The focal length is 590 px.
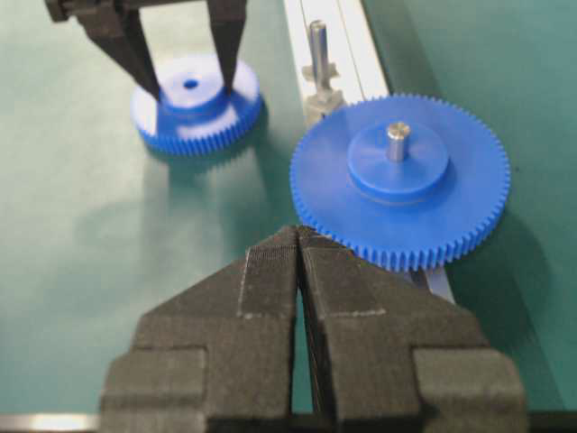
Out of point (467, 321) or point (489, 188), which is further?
point (489, 188)

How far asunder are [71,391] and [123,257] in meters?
0.093

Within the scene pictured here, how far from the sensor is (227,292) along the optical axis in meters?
0.104

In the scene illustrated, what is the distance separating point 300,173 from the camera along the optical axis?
0.341 metres

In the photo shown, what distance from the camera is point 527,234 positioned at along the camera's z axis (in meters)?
0.355

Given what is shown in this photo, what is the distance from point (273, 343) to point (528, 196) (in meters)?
0.323

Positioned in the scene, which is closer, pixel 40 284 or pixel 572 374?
pixel 572 374

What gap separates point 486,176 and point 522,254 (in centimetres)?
6.2

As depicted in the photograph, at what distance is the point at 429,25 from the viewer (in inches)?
19.28

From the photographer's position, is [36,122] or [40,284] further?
[36,122]

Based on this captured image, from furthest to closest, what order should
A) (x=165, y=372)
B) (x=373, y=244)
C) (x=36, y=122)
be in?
(x=36, y=122), (x=373, y=244), (x=165, y=372)

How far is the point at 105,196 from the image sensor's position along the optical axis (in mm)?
427

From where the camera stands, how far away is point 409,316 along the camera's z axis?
90mm

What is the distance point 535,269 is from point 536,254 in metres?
0.011

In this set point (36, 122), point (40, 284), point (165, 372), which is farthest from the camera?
point (36, 122)

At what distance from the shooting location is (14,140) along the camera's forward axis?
0.481 m

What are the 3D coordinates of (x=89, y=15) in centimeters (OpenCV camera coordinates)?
(-11.5, -12.3, 34.5)

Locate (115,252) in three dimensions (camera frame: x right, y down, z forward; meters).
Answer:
(-0.114, 0.018, 0.394)

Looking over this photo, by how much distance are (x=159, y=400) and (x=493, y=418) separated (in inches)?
1.73

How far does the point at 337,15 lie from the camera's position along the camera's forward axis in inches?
18.82

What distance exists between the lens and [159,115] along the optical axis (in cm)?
44.0

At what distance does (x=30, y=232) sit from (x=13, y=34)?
0.893 feet

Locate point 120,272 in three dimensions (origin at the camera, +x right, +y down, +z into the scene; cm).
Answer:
(-10.7, 3.1, 38.3)
